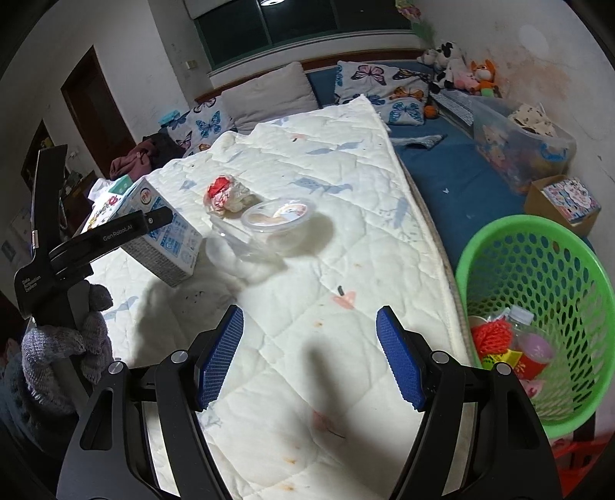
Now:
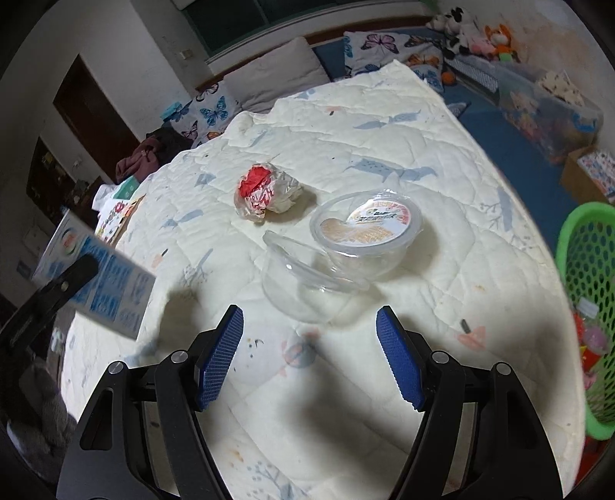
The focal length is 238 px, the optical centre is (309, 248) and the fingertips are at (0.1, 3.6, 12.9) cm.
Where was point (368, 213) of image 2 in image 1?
[285, 211]
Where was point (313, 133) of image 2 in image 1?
[276, 155]
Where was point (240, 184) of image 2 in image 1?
[208, 188]
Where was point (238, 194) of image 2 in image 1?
[206, 195]
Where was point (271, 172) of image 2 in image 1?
[230, 181]
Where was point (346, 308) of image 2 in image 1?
[258, 272]
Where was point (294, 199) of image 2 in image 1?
[246, 203]
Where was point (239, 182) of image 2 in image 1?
[208, 187]
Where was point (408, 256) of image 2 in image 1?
[306, 241]
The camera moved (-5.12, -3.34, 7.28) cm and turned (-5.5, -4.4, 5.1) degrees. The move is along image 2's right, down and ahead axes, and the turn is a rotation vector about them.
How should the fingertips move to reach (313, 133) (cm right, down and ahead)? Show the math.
Match in image 1: (276, 155)
Lens distortion: too large to triangulate
Depth ~ 30.9 cm
Right of the camera ~ 0.6 cm
Down from the camera ~ -16.2 cm
Offset = (right, down, depth) - fingertips = (0.6, -16.2, 30.9) - (0.1, 3.6, 12.9) = (0.5, -19.8, 18.0) cm
Is that point where the fingertips would close? no
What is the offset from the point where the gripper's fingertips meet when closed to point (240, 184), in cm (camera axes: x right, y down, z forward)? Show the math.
Match in image 1: (208, 188)
Lens distortion: too large to triangulate
Depth ~ 20.6 cm
Right of the camera ~ -6.3 cm
Down from the camera ~ -5.9 cm
Offset = (right, down, depth) - fingertips = (-6.3, -5.9, 20.6) - (0.1, 3.6, 12.9) = (-6.4, -9.5, 7.7) cm
Is that point where the fingertips would close? no
